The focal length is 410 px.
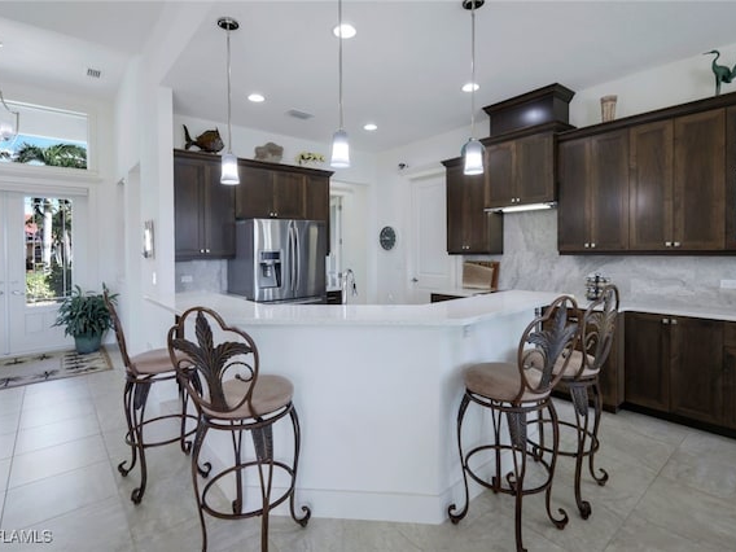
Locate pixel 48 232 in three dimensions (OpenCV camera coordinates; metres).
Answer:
(-4.63, -0.63, 6.00)

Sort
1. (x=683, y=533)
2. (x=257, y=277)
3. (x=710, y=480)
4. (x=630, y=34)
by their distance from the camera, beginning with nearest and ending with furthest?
(x=683, y=533) < (x=710, y=480) < (x=630, y=34) < (x=257, y=277)

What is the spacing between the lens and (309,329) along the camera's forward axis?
84.0 inches

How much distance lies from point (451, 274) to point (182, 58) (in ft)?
12.4

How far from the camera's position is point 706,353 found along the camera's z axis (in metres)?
2.96

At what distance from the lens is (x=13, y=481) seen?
2582 mm

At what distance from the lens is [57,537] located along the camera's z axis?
2061mm

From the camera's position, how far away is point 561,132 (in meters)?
3.89

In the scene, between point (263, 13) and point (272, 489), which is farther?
point (263, 13)

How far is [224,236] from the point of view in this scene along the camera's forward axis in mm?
4628

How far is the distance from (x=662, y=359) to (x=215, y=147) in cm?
476

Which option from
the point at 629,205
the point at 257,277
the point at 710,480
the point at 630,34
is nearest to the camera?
the point at 710,480

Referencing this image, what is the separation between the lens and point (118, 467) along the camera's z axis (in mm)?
2678

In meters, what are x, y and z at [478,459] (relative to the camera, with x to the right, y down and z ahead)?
(0.65, 1.07, 2.37)

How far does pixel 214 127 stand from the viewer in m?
4.98

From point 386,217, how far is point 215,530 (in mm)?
4936

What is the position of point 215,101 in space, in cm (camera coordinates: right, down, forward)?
(-158, -182, 427)

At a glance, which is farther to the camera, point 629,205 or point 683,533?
point 629,205

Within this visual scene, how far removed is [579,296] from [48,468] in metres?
4.55

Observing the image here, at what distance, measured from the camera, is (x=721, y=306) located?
3.28 metres

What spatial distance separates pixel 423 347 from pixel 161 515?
1666 mm

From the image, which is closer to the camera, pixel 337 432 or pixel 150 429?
pixel 337 432

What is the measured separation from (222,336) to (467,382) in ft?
4.55
